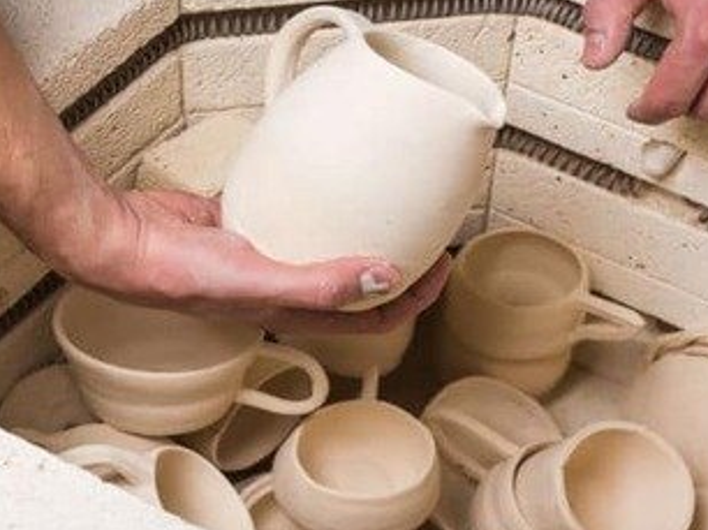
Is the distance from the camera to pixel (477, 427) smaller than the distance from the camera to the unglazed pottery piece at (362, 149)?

no

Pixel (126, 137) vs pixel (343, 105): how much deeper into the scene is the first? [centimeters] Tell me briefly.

22 centimeters farther.

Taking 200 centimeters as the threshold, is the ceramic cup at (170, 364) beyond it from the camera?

no

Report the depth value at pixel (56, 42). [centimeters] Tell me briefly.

134 centimeters from the camera.

